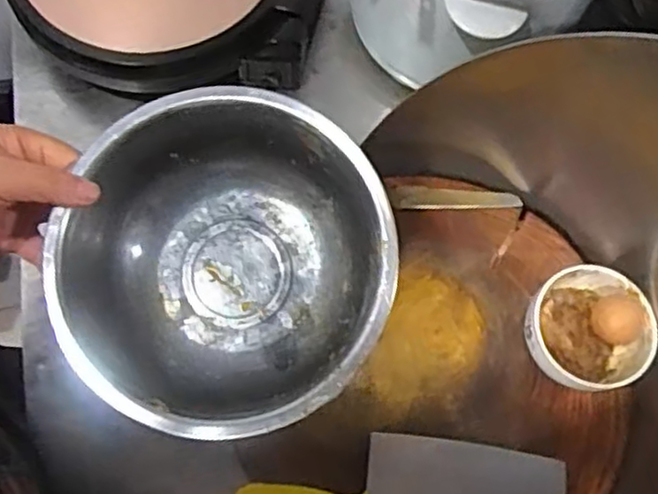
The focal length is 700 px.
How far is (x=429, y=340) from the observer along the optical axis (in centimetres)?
64.6

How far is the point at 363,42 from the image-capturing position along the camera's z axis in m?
0.817

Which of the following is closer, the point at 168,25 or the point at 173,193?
the point at 173,193

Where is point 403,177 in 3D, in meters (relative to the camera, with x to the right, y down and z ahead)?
(0.074, -0.069, 0.695)

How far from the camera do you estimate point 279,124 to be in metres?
0.484

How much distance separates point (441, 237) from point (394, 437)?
0.633 feet

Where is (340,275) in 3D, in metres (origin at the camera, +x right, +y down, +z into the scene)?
(0.008, 0.020, 0.498)

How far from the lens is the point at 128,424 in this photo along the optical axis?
0.674 metres

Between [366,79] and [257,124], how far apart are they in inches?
14.99

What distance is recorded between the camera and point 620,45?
47.3 centimetres

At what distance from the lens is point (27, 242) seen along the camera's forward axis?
1.511 feet

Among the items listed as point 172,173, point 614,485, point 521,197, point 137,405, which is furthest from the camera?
point 521,197

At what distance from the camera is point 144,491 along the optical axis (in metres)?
0.659

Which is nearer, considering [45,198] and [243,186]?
[45,198]

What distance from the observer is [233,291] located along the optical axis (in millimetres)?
506

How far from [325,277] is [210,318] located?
0.286 feet

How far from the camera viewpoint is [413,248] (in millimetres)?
664

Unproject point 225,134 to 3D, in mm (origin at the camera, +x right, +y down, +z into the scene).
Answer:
(-72, -79, 489)

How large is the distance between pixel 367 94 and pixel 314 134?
0.401m

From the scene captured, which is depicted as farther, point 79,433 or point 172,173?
point 79,433

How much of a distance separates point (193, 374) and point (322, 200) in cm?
15.2

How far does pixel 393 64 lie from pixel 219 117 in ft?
1.189

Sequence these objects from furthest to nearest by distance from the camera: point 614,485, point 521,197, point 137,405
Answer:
point 521,197 > point 614,485 > point 137,405
